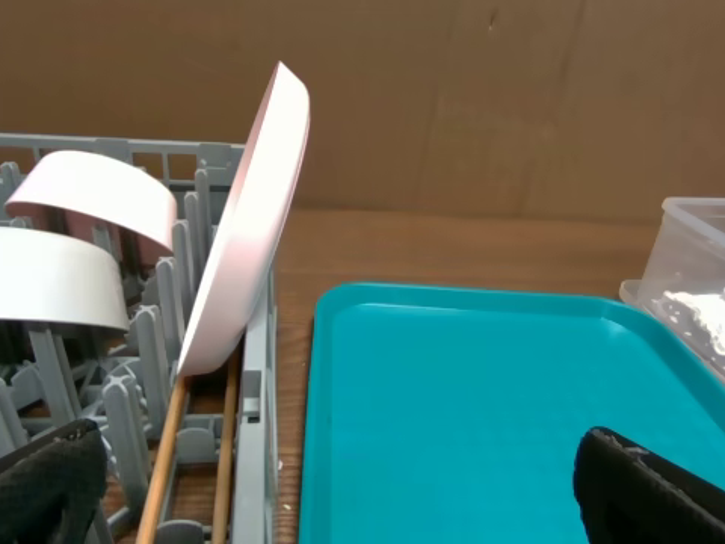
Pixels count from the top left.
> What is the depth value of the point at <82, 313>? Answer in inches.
9.3 inches
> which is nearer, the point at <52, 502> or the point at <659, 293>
the point at <52, 502>
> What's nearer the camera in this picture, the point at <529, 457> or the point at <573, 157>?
the point at <529, 457>
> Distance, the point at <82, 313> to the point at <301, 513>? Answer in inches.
5.8 inches
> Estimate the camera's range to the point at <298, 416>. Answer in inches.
12.5 inches
